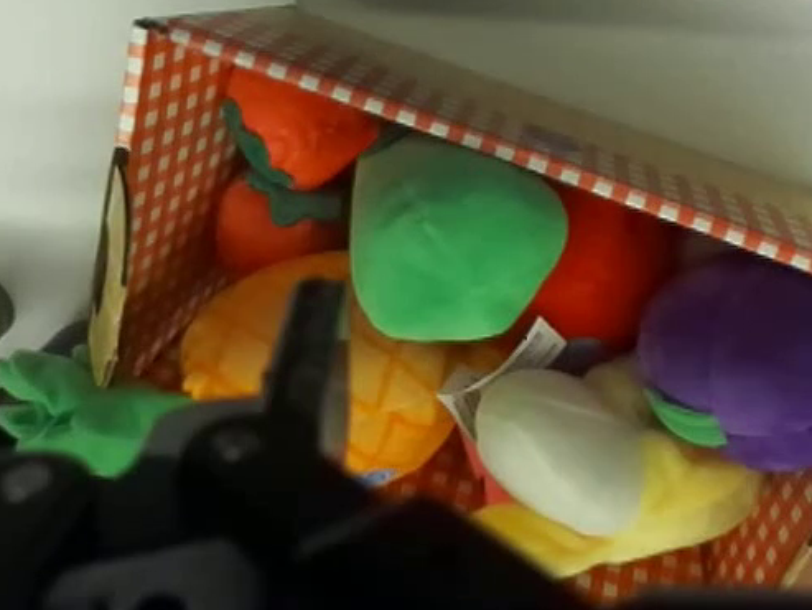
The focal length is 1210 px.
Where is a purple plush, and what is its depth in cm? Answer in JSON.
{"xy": [776, 365], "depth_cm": 36.1}
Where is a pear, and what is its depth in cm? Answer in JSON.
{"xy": [453, 243], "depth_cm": 35.5}
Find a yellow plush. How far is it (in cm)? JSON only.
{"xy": [628, 515], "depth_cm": 38.6}
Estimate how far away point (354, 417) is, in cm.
40.1
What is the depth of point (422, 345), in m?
0.406
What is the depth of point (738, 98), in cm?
45.0
